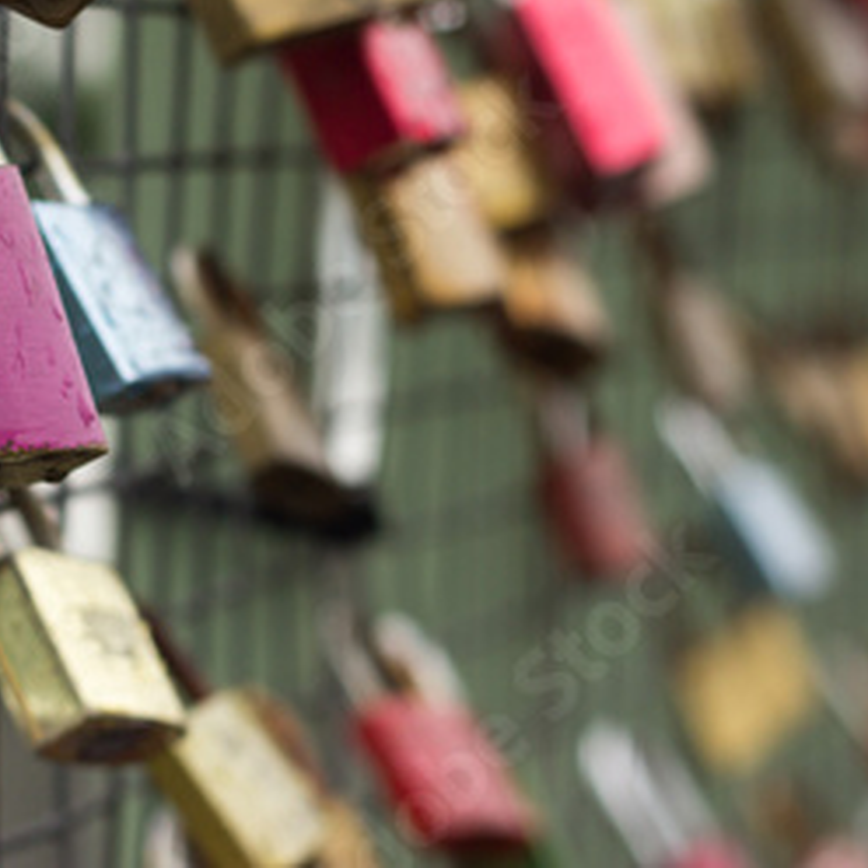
Question: between the spot at (5,292) and the spot at (400,124) which is further from camera
1) the spot at (5,292)
2) the spot at (400,124)
Answer: 2) the spot at (400,124)

Question: For the blue padlock at (103,281) and the spot at (631,141), whose distance to the camera is larger?
1) the blue padlock at (103,281)
2) the spot at (631,141)
Answer: 2) the spot at (631,141)

Question: The spot at (554,295) is how far from the camera?
1) 1624 mm
2) 1033 mm
3) 657 mm
Answer: 3) 657 mm

Question: Estimate, in the real 3D scene, the distance from the blue padlock at (103,281) to the spot at (554,295).
1) 207 mm
2) 128 mm
Answer: 1) 207 mm

Question: What is the true 3D distance from the spot at (400,124) to the spot at (631,141)?
1) 168 mm
2) 103 mm
Answer: 2) 103 mm

